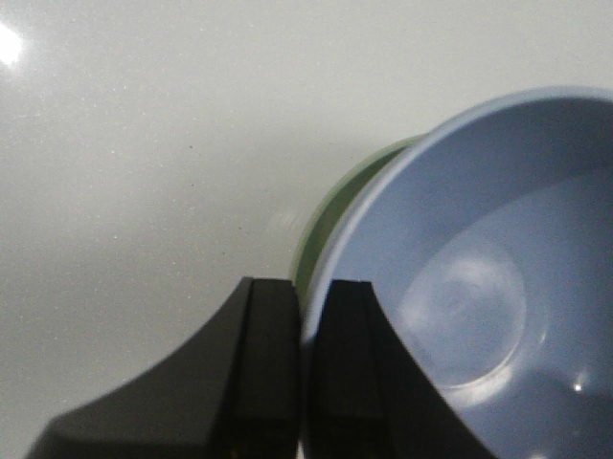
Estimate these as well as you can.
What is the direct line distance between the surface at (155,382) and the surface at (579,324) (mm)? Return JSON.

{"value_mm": 148}

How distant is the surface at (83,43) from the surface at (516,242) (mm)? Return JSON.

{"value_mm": 201}

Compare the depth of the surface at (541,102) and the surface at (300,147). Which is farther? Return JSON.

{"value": "surface at (300,147)"}

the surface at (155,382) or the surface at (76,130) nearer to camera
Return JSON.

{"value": "surface at (155,382)"}

